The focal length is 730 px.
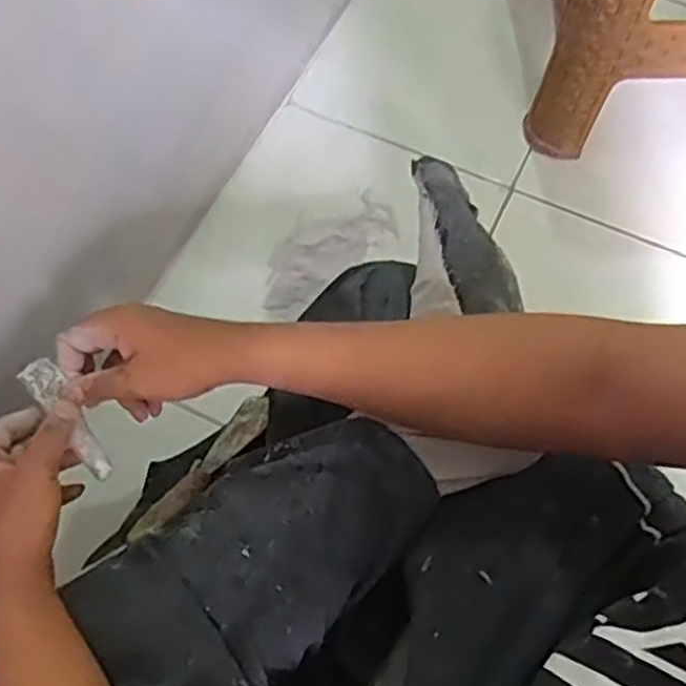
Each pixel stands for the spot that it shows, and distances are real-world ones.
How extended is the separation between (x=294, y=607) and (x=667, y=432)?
25.6cm

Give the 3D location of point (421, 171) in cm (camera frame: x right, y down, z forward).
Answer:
(6.3, -13.6, 58.8)

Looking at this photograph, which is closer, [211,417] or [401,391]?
[401,391]

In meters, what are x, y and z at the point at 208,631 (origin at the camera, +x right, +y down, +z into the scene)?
(-0.083, 0.178, 0.446)

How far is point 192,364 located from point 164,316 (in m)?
0.047

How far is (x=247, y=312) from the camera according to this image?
77.8 cm

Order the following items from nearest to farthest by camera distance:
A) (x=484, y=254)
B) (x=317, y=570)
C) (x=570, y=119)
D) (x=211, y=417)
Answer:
(x=317, y=570), (x=484, y=254), (x=211, y=417), (x=570, y=119)

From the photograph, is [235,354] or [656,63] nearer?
[235,354]

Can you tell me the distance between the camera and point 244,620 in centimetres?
45.6

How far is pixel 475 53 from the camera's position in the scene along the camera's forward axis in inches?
37.03

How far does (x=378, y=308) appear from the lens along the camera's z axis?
2.016 ft

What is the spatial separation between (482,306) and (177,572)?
28.9cm

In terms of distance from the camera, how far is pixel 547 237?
83.7 centimetres

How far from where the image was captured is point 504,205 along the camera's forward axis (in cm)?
86.3

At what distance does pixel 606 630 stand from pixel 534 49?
0.879m

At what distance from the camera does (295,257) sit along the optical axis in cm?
80.0

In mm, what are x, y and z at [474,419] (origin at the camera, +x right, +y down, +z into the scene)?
(87, 51, 481)

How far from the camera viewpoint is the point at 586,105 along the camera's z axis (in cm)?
81.3

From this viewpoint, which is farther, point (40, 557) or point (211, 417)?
point (211, 417)

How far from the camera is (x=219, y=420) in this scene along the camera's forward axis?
28.59 inches

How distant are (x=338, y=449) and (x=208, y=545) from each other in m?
0.109

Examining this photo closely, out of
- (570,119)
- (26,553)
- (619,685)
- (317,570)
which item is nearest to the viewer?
(619,685)

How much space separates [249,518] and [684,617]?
0.274 metres
